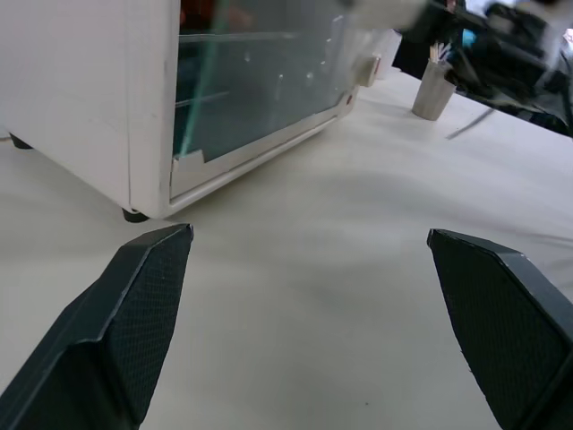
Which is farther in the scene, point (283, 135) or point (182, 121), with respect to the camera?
point (283, 135)

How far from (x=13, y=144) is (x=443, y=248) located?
1.069 feet

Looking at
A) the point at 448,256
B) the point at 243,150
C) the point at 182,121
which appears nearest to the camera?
the point at 448,256

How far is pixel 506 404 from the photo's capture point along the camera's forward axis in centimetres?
6.8

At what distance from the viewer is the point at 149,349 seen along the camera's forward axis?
0.233ft

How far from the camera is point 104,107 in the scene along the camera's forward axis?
18.7cm

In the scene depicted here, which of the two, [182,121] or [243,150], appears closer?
[182,121]

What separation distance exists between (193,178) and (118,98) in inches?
2.46

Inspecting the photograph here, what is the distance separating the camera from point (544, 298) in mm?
64

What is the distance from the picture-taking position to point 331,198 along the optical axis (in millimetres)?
316

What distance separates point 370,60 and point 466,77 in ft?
0.65

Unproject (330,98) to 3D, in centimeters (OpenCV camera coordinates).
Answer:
(4.6, -12.2, 36.5)

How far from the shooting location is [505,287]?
0.229 feet

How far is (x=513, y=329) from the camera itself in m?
0.07

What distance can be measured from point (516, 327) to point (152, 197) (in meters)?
0.18

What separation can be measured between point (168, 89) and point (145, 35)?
0.02 meters

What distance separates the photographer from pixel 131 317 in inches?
2.51

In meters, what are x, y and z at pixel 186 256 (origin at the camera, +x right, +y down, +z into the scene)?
(-0.028, 0.011, 0.099)

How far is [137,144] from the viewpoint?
18.8cm

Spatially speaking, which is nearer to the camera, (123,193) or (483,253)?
(483,253)

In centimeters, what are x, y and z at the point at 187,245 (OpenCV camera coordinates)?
(-2.8, 0.8, 10.0)

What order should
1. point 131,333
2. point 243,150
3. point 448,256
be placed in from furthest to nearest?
point 243,150 → point 448,256 → point 131,333
